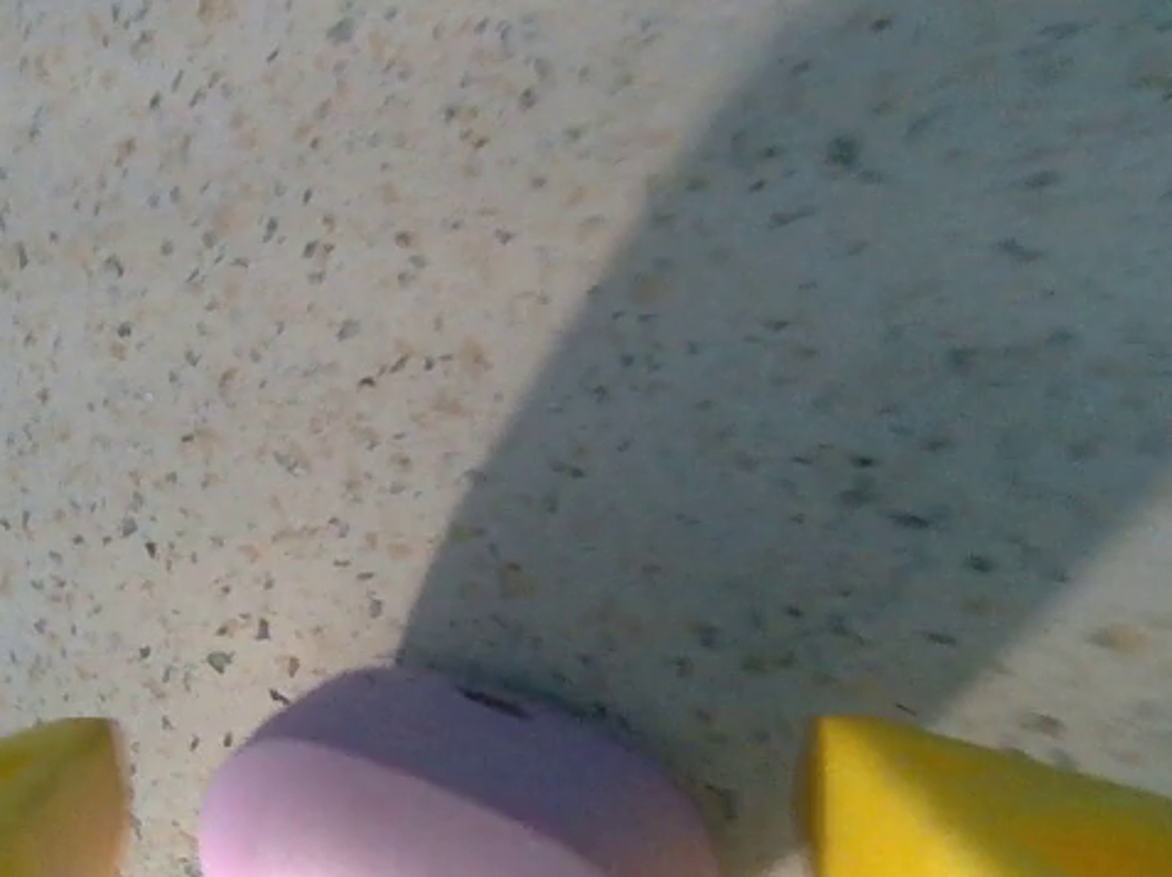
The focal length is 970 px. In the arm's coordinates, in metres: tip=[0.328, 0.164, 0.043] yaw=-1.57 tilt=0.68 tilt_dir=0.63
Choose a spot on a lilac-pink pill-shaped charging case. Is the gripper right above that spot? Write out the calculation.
Lilac-pink pill-shaped charging case: at (458, 846)
Where the gripper would land: (474, 762)
Error right in the picture ~ -0.001 m
Error up in the picture ~ -0.007 m
Picture right, in the arm's axes = (cos(yaw), sin(yaw)) = (cos(-1.57), sin(-1.57)) = (0.001, -1.000)
Picture up, in the arm's axes = (-sin(yaw), cos(yaw)) = (1.000, 0.001)
Move = error right * picture right + error up * picture up = -0.001 * (0.001, -1.000) + (-0.007) * (1.000, 0.001) = (-0.007, 0.001) m
New position = tip + move = (0.328, 0.164) + (-0.007, 0.001) = (0.321, 0.165) m
Length of the move = sqrt((-0.007)**2 + 0.001**2) = 0.007 m
Lined up (within 0.02 m)? 0.007 < 0.02, so yes
